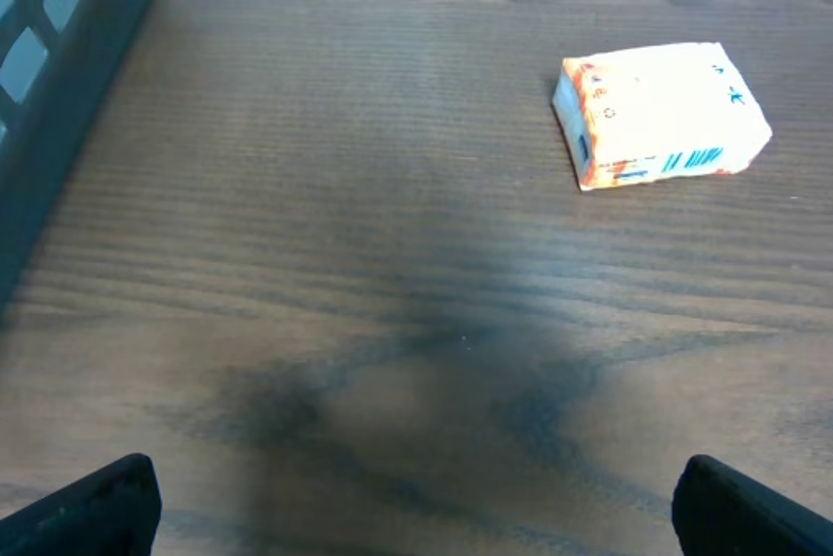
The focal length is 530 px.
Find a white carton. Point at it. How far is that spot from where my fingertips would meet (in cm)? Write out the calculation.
Where the fingertips would meet: pixel (409, 484), depth ≈ 9.5 cm
White carton: pixel (658, 107), depth ≈ 20.9 cm
Forward = object depth - fingertip depth = 20.9 - 9.5 = 11.4 cm
Right of the fingertips ≈ 9.7 cm
Down from the fingertips ≈ -10.8 cm
Total distance = sqrt(forward^2 + right^2 + down^2) = sqrt(11.4^2 + 9.7^2 + (-10.8)^2) = 18.5 cm
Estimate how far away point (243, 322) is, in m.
0.203
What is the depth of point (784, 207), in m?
0.223
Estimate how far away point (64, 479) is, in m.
0.180
